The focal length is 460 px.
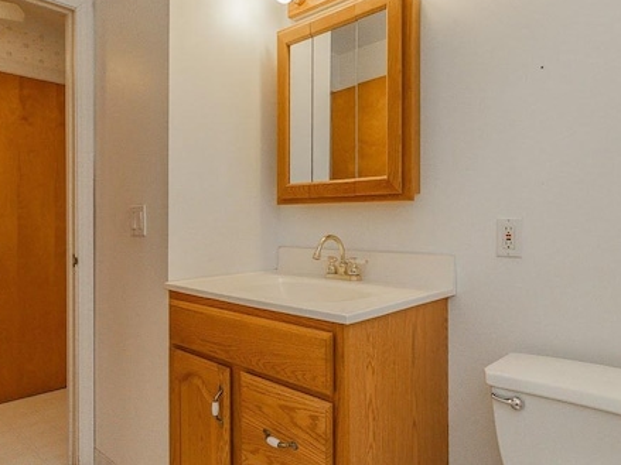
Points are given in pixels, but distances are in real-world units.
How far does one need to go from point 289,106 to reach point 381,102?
0.42 meters

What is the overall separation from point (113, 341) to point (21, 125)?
1617mm

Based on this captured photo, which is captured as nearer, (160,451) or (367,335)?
(367,335)

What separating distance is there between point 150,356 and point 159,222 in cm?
50

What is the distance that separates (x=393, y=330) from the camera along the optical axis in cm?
123

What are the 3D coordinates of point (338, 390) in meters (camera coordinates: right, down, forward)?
(0.07, 0.37, 1.09)

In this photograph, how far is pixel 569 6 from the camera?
1252 mm

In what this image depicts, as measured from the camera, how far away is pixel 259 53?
1.89 m

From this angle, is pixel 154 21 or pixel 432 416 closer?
pixel 432 416

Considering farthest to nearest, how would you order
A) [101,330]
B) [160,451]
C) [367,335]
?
[101,330]
[160,451]
[367,335]

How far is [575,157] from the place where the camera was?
1.24 m

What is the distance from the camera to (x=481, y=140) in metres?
1.40

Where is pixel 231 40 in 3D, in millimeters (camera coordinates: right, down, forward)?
(-306, -739, 1779)

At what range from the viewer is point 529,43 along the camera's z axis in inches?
51.7

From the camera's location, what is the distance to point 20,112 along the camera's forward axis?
2673 millimetres

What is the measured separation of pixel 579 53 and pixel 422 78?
44 cm

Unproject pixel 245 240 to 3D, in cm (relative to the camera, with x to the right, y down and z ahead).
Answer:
(-26, 3, 183)

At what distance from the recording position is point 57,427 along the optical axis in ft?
7.75

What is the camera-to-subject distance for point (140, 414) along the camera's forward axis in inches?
67.7

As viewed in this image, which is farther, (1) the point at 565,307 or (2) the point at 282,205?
(2) the point at 282,205

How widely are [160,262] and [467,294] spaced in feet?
3.38

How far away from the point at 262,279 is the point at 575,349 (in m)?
1.01

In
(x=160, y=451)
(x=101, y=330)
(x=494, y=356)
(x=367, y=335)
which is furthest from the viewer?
(x=101, y=330)
